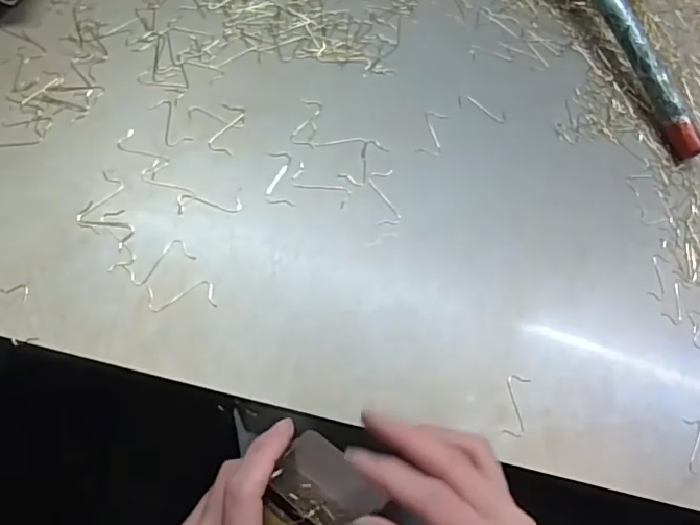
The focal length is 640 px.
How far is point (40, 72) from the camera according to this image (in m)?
0.406

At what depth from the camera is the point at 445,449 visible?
0.948ft

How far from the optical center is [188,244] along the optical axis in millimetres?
374

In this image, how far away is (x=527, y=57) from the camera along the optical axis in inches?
19.35

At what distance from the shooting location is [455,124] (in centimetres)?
44.9

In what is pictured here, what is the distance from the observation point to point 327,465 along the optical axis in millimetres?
314

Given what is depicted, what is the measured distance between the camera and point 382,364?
369mm

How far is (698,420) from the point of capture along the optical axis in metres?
0.400
